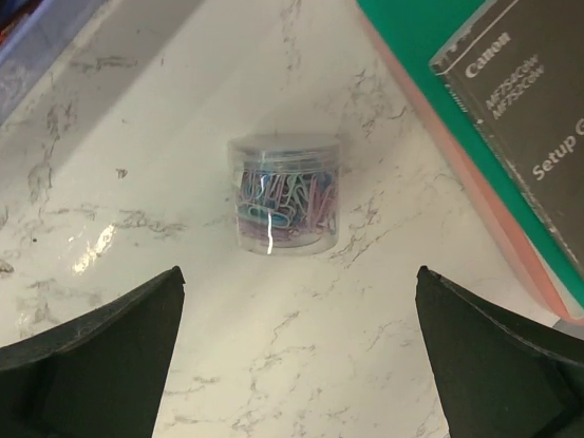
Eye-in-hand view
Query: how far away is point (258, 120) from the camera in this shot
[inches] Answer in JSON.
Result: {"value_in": 9.3}
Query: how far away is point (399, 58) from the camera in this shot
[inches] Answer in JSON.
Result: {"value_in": 8.4}
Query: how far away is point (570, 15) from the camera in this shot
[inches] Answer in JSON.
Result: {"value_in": 8.6}
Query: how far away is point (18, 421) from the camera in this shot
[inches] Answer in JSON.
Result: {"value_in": 2.6}
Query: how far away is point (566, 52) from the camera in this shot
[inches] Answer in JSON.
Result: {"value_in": 8.9}
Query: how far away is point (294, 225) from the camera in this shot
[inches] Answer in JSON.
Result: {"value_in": 8.4}
